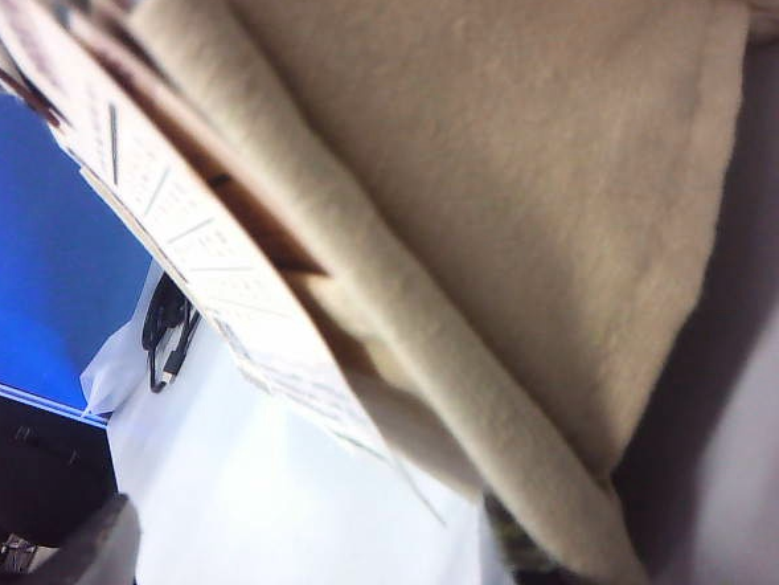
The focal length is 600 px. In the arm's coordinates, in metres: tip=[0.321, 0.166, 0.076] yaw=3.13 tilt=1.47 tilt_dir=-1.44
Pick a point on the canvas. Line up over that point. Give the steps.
Canvas: pixel (528, 215)
Going straight down, the gripper lands: below the picture
Error right in the picture ≈ 0.048 m
Error up in the picture ≈ 0.030 m
Picture right, in the arm's axes = (cos(yaw), sin(yaw)) = (cos(3.13), sin(3.13)) = (-1.000, 0.012)
Picture up, in the arm's axes = (-sin(yaw), cos(yaw)) = (-0.012, -1.000)
Move = error right · picture right + error up · picture up = 0.048 · (-1.000, 0.012) + 0.030 · (-0.012, -1.000) = (-0.048, -0.029) m
Target = tip + move = (0.321, 0.166) + (-0.048, -0.029) = (0.273, 0.137) m
Length of the move = √((-0.048)² + (-0.029)²) = 0.056 m
Already lined up (within 0.02 m)? 0.056 ≥ 0.02, so no
